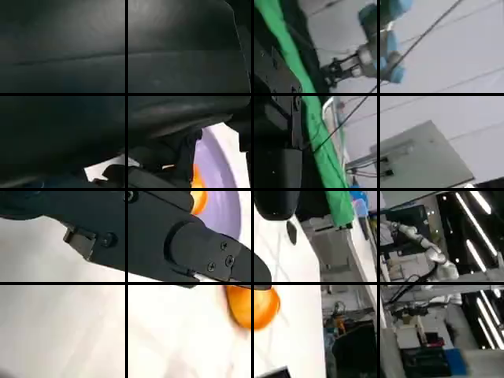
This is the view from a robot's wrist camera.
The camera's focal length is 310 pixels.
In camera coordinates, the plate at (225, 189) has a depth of 0.44 m.
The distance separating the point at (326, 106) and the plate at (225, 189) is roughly 0.86 m.
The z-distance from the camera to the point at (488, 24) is 1.80 m.
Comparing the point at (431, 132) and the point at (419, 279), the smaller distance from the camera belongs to the point at (431, 132).
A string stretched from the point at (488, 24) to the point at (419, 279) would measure 1.64 m.
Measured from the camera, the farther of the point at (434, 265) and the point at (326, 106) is the point at (434, 265).
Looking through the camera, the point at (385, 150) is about 1.56 m away.
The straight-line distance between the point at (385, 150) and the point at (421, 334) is 4.04 m.
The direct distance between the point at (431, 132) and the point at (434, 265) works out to 1.09 m.
